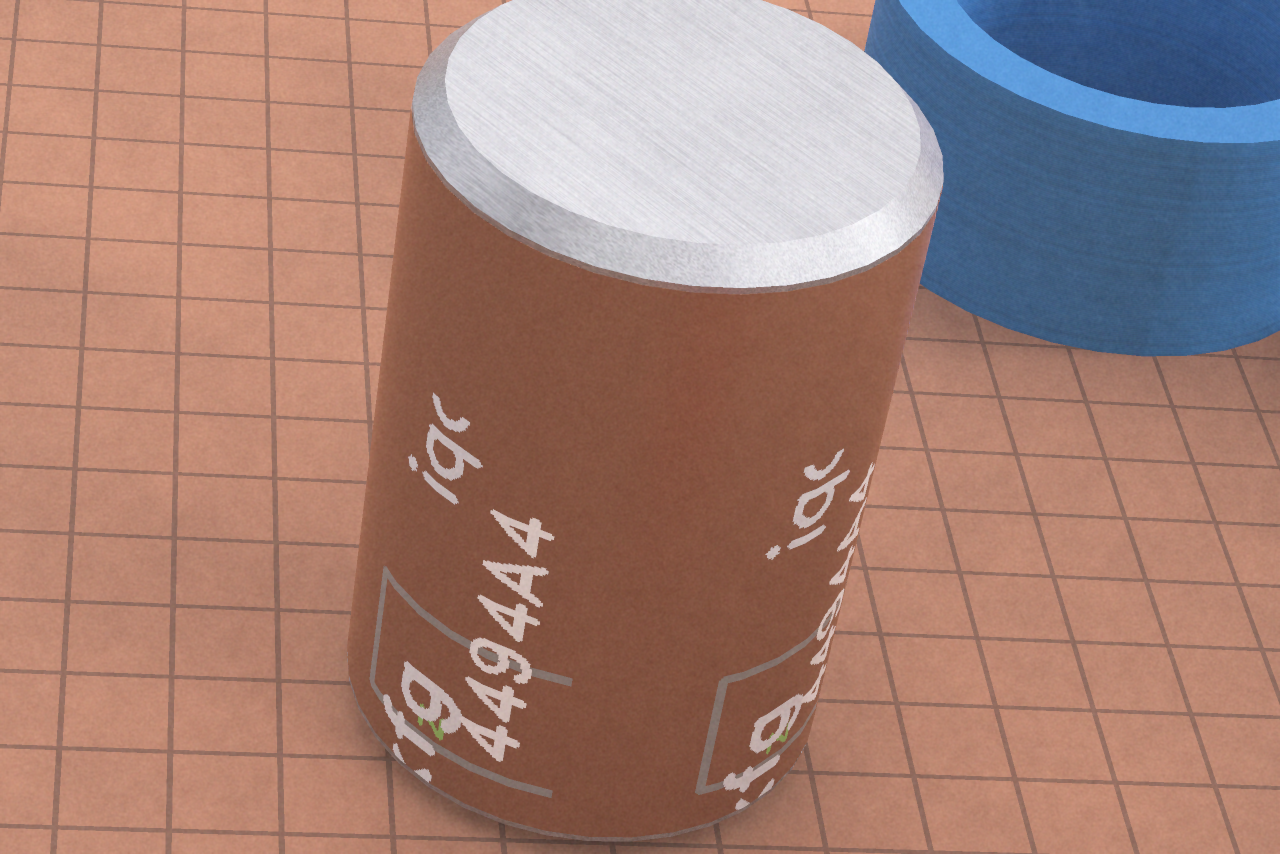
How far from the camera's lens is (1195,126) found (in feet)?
1.896

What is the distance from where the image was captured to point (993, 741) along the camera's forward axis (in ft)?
1.685

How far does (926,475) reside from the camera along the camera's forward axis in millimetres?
565

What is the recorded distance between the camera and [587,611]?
45.0 centimetres

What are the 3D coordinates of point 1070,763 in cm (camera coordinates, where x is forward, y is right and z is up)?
(51.2, 6.8, -5.3)

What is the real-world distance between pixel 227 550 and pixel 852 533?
0.366ft

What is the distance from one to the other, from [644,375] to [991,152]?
7.08 inches

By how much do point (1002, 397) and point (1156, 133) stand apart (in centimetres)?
5.5

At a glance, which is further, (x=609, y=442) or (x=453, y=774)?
(x=453, y=774)

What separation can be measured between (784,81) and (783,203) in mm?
31

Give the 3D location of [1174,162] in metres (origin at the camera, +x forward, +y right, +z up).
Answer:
(0.577, 0.096, 0.047)

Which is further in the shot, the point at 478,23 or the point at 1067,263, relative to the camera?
the point at 1067,263

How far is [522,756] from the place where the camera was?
469 mm

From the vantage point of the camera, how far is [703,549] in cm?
44.5

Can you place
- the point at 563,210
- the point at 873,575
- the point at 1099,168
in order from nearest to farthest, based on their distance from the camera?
the point at 563,210, the point at 873,575, the point at 1099,168

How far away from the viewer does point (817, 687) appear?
0.490 m

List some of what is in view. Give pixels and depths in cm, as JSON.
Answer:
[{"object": "can", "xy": [630, 404], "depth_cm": 42.8}]

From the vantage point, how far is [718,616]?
454 millimetres
